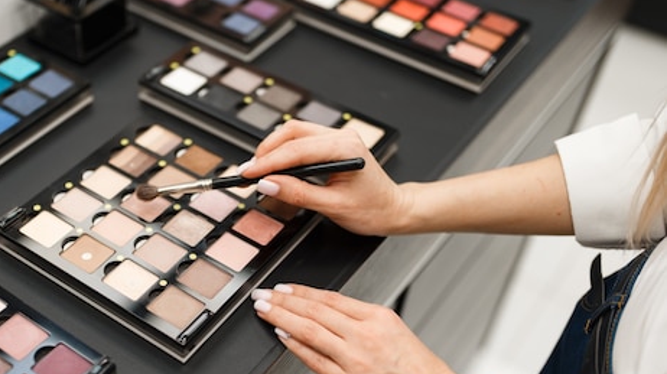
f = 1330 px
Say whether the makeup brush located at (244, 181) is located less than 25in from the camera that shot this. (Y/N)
N
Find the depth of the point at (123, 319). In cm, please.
88.9cm, roughly.
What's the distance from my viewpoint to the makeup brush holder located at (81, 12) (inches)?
Estimated at 41.3in.
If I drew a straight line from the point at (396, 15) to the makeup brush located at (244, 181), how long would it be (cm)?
roughly 29.2cm
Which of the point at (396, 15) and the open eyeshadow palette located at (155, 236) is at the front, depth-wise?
The open eyeshadow palette located at (155, 236), by the look of it.
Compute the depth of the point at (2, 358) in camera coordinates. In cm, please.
It's 85.6cm away.
